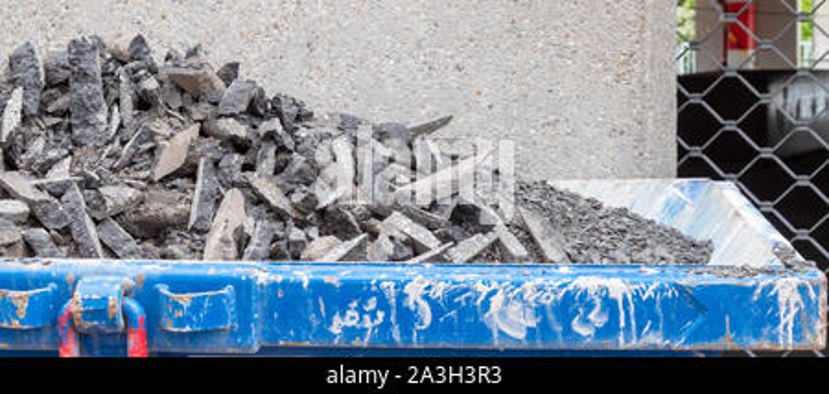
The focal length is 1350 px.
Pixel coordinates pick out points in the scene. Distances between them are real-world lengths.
What is the Euclidean distance between the spot at pixel (177, 238) and the spot at pixel (87, 87)? Round it.
about 2 feet

Estimate the distance from the camera to the broken concrete chunk @ (87, 94). Round it.
about 12 feet

Does the gap between the lens and the spot at pixel (177, 238) exceed 5 feet? (Y/N)
Y

depth of the spot at pixel (87, 87)
Round it.
about 12 feet

